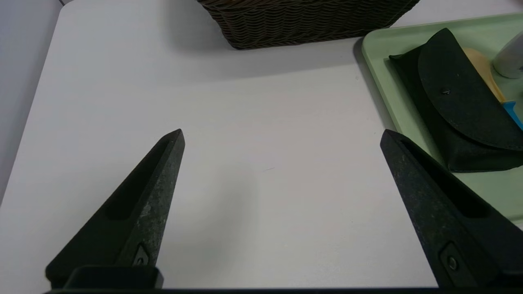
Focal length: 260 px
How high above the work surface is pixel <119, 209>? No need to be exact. Approx. 7 in.
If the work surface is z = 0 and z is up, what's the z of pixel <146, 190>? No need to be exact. Approx. 7 in.
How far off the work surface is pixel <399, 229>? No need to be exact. Approx. 0 in.
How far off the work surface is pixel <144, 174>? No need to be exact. Approx. 7 in.
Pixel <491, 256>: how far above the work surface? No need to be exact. Approx. 8 in.
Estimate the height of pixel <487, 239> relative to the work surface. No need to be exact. Approx. 8 in.
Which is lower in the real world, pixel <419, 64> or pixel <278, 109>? Pixel <278, 109>.
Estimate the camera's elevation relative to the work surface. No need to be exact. Approx. 10 in.
